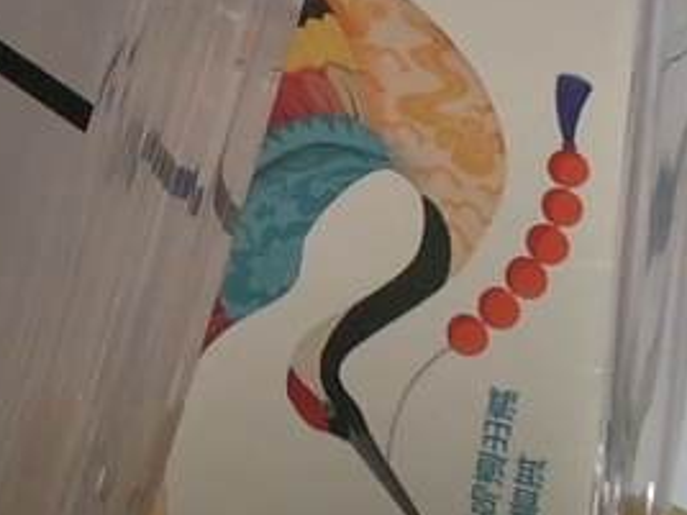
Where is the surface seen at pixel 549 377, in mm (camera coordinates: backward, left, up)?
(-76, -15, -9)

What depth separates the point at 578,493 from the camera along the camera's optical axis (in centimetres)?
7.6

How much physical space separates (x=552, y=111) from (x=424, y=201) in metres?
0.013

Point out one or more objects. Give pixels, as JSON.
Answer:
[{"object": "clear crane-label bottle", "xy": [426, 275]}]

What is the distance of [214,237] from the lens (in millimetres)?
72

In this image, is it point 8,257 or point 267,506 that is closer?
point 267,506

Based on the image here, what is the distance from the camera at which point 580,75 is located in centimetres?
8.1

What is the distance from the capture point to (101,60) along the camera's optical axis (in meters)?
0.135

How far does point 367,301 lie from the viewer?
0.242ft

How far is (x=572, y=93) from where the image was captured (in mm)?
81

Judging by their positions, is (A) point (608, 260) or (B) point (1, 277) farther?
(B) point (1, 277)

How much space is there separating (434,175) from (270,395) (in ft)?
0.067

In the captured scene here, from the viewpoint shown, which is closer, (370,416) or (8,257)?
(370,416)

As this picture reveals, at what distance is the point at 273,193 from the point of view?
0.241 ft

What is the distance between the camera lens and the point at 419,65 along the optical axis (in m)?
0.078

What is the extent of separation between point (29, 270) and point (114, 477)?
0.065m

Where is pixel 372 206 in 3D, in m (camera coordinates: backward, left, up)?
(-0.075, -0.002, 0.004)

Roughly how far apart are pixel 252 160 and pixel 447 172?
0.015 metres
